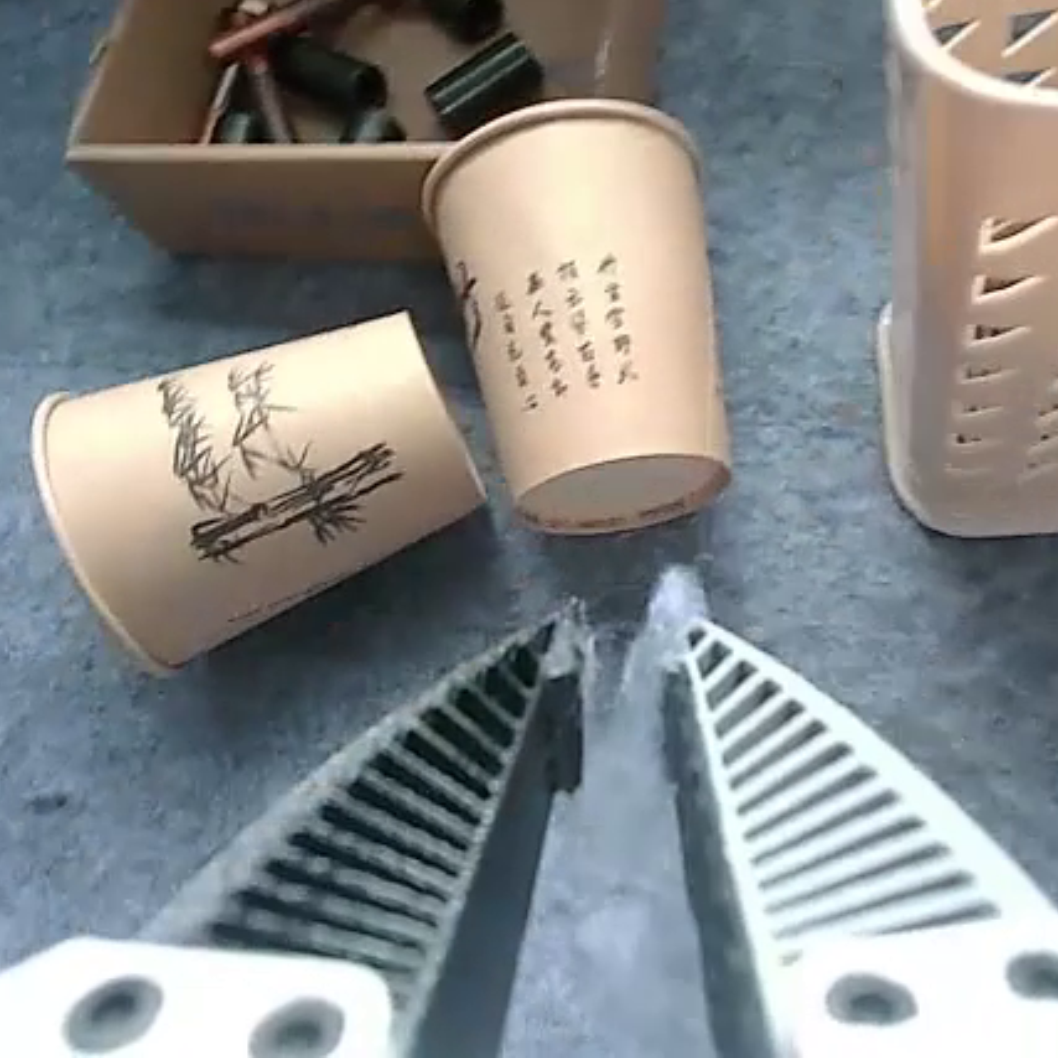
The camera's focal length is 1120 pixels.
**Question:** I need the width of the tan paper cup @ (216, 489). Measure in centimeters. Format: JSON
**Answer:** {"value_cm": 5.9}

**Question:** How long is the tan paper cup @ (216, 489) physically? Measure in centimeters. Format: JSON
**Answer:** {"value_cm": 8.6}

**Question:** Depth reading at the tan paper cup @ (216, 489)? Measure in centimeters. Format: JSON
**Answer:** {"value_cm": 24.9}

